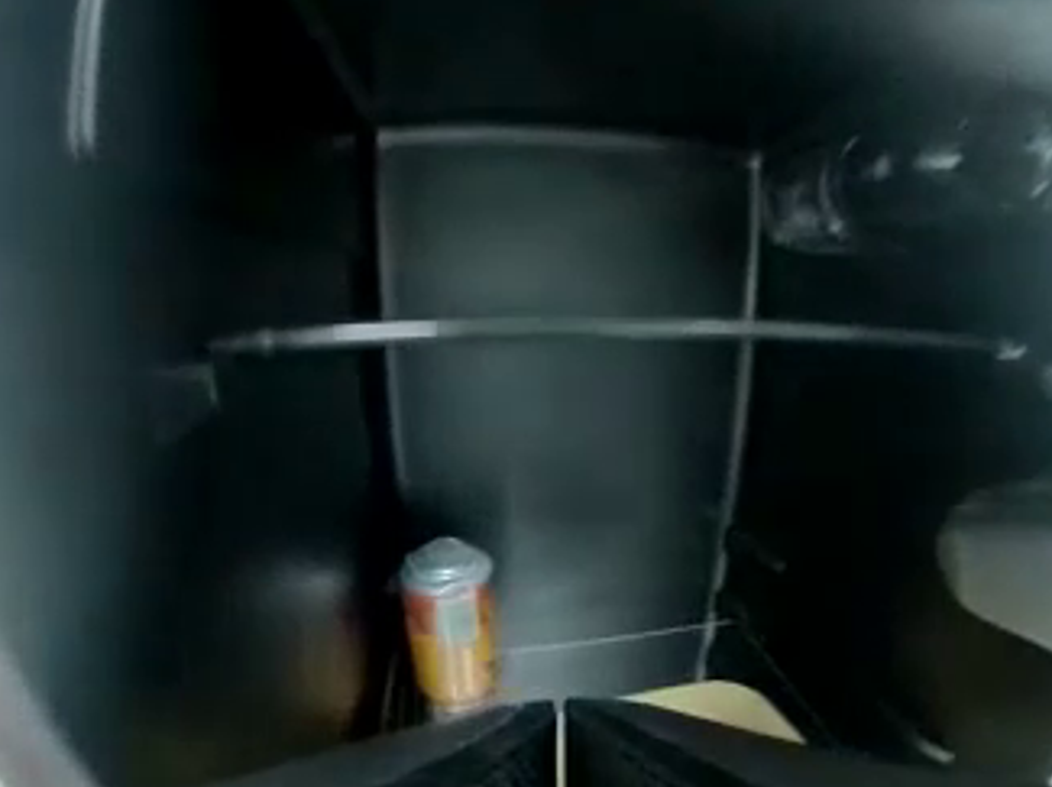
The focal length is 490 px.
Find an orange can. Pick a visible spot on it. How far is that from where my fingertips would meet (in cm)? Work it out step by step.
Where the fingertips would meet: pixel (578, 693), depth ≈ 11.0 cm
Orange can: pixel (448, 620), depth ≈ 30.1 cm
Ahead = object depth − fingertip depth = 30.1 − 11.0 = 19.1 cm
Right of the fingertips ≈ -7.0 cm
Down from the fingertips ≈ 4.3 cm
Total distance = √(ahead² + right² + down²) = √(19.1² + (-7.0)² + 4.3²) = 20.8 cm
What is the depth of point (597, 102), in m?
0.27
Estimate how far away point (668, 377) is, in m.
0.37
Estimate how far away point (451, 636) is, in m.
0.30
